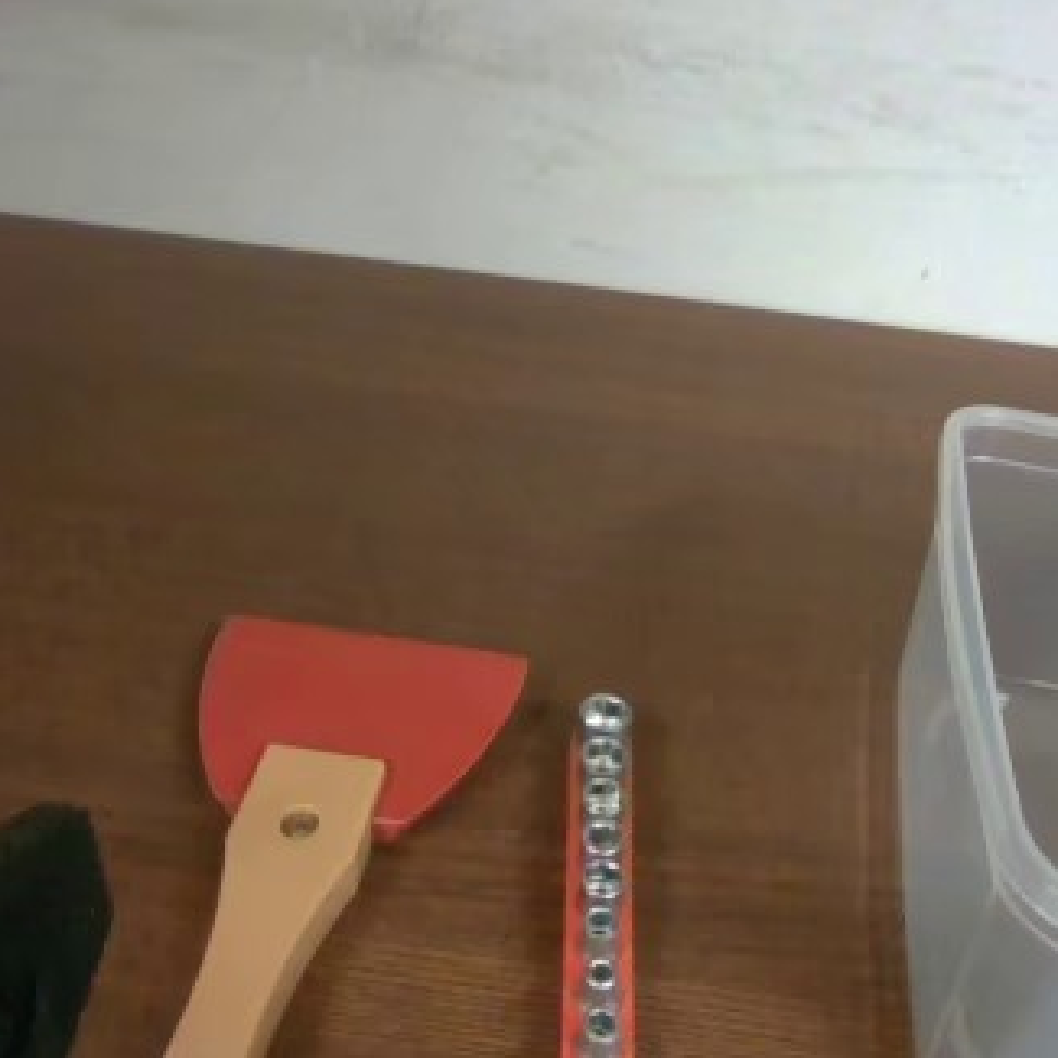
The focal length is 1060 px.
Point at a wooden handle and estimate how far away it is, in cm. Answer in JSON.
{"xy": [307, 805], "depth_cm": 27.6}
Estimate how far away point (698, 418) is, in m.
0.508
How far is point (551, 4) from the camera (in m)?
0.545
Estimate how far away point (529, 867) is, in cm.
28.8
